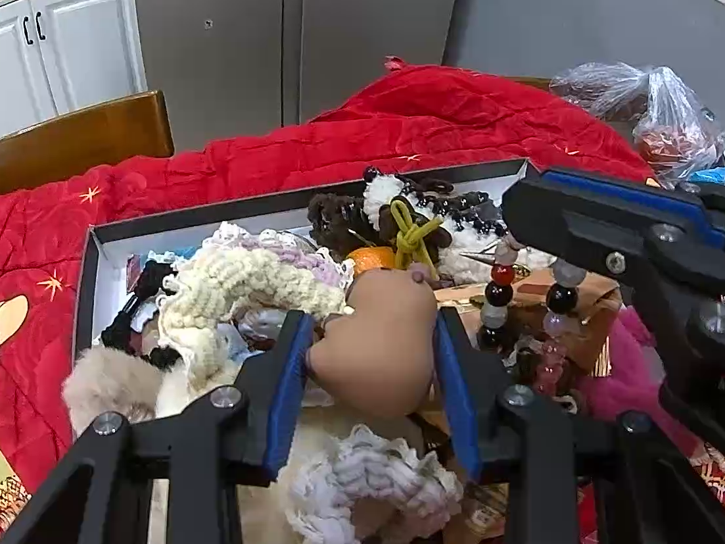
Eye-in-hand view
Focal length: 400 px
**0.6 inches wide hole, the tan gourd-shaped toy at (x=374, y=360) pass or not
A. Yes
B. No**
B

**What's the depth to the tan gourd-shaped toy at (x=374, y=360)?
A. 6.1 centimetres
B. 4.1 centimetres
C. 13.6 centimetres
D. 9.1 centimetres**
D

